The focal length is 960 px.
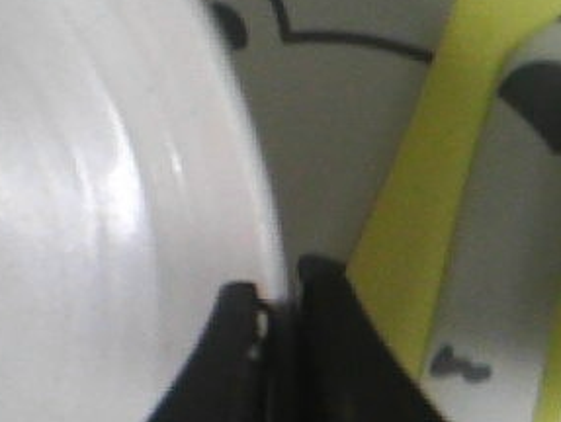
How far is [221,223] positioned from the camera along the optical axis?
14.2 centimetres

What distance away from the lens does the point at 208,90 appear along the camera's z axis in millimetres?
140

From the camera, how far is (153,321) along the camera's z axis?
0.157m

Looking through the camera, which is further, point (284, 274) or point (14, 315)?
point (14, 315)

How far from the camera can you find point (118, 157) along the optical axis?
156mm

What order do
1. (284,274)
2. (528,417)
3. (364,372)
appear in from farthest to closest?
(528,417) > (284,274) > (364,372)

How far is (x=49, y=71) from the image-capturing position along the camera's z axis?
0.156 meters

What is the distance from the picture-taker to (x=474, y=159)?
0.177m

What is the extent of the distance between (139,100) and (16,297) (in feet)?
0.139

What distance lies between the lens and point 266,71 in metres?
0.193

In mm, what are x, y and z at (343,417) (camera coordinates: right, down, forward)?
(5, 17, 85)

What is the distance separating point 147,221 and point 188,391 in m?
0.069

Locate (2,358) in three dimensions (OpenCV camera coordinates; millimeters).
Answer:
(-47, 25, 169)

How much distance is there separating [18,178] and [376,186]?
0.066 meters

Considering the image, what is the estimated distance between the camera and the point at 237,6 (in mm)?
194

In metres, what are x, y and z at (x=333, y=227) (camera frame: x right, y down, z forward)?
(0.010, 0.003, 0.189)

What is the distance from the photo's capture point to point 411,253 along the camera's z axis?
0.591 ft

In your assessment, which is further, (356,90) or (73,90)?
(356,90)

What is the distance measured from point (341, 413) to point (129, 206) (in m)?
0.079

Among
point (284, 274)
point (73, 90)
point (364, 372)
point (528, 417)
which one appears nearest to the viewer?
point (364, 372)

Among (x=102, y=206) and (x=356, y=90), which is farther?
(x=356, y=90)

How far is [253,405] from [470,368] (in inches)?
3.97

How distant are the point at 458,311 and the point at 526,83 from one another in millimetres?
44
